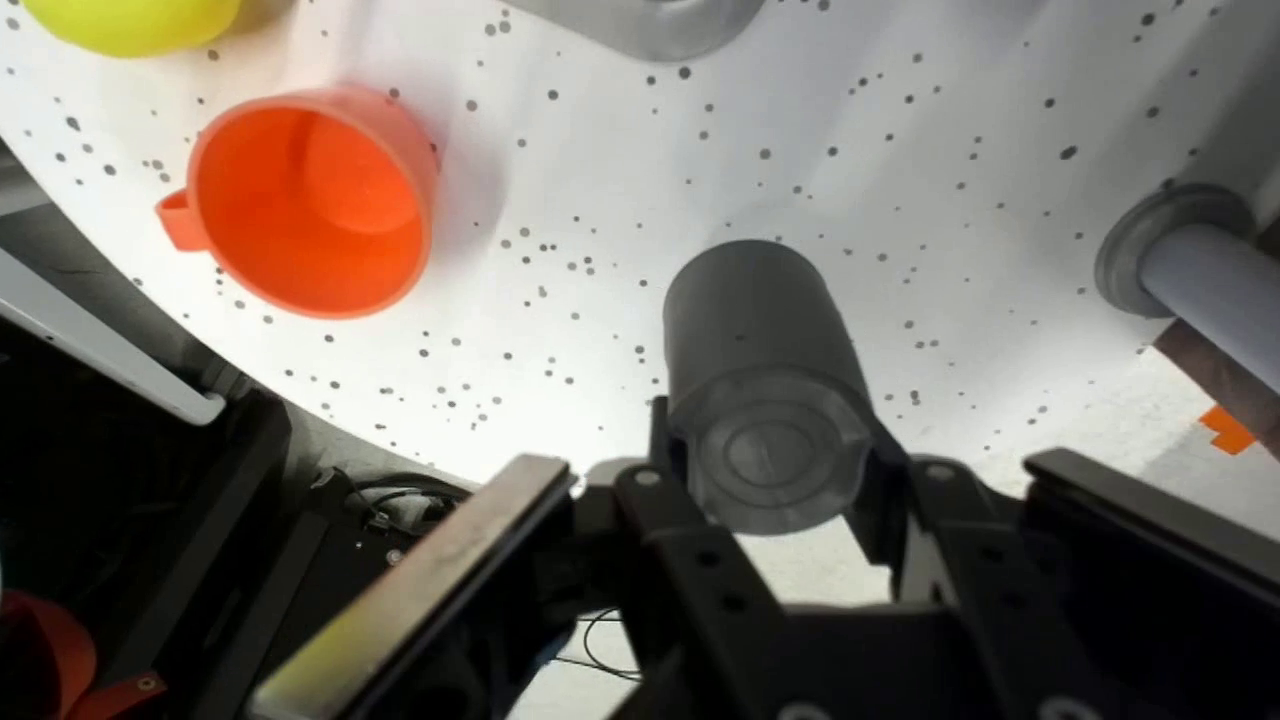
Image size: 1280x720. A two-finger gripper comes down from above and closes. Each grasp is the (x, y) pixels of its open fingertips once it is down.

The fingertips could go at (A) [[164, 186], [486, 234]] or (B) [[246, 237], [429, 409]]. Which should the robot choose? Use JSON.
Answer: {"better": "A", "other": "finger_hits_object"}

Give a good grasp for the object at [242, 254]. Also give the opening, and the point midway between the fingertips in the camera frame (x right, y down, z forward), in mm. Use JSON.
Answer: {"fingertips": [[219, 71], [446, 289]], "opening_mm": 79, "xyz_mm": [-82, -48, 204]}

